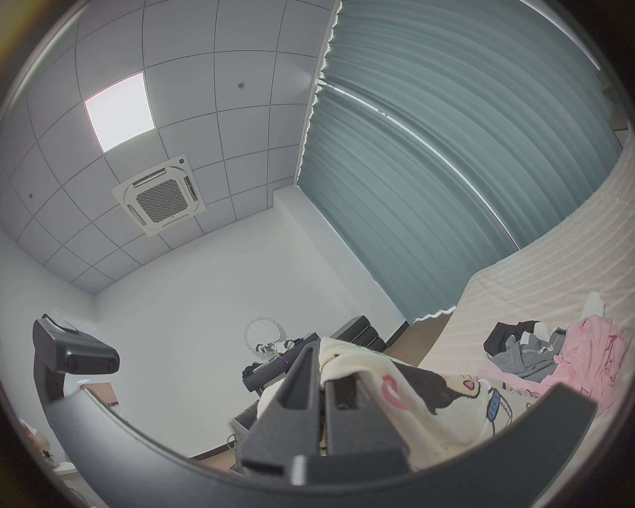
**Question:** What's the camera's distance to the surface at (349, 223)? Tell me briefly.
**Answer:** Relative to the camera, the surface at (349, 223) sits at a depth of 2.290 m.

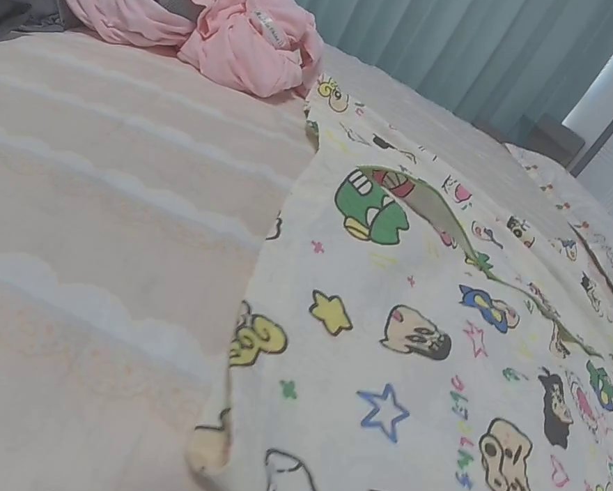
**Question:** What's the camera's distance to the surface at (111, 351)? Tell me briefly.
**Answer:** Relative to the camera, the surface at (111, 351) sits at a depth of 0.098 m.

